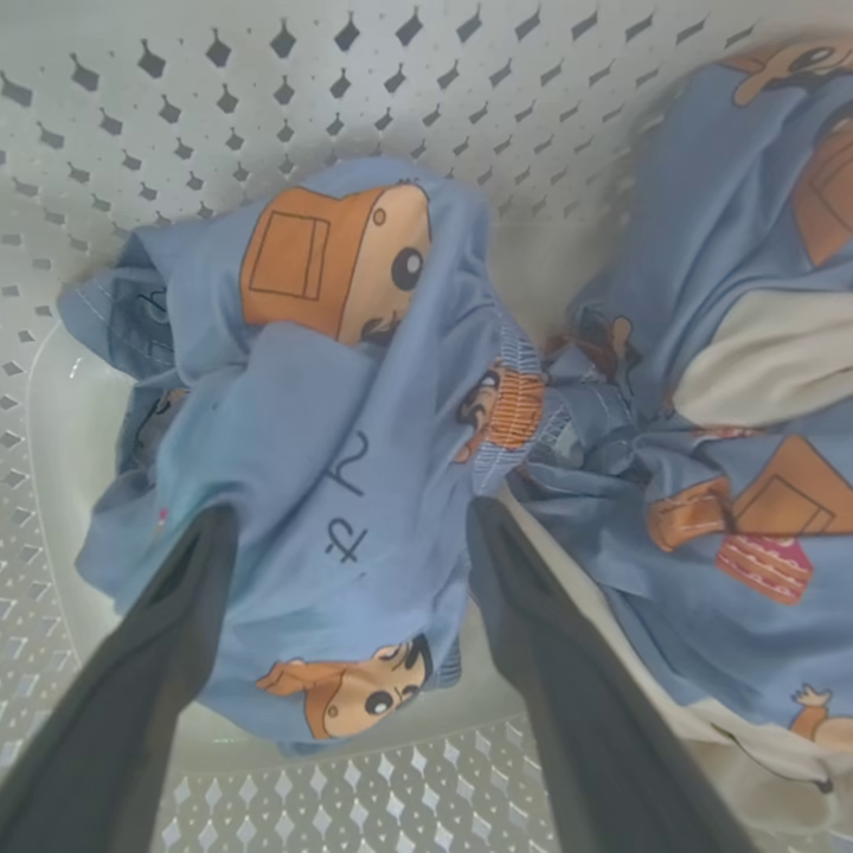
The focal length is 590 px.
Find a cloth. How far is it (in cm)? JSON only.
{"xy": [314, 335], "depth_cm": 11.6}
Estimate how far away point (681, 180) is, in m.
0.131
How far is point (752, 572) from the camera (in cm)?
12.2
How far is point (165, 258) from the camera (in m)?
0.153
